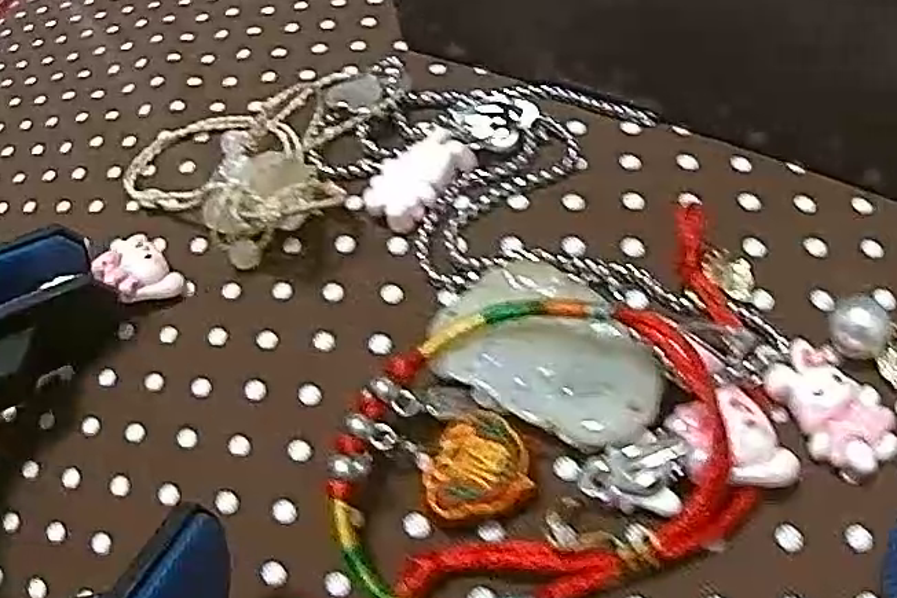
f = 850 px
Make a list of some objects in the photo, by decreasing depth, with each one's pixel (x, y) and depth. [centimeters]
1. silver chain necklace: [524, 150], 18.2 cm
2. pink pig figurine: [401, 191], 17.1 cm
3. pale jade pendant: [592, 385], 13.9 cm
4. pink pig figurine: [758, 459], 12.7 cm

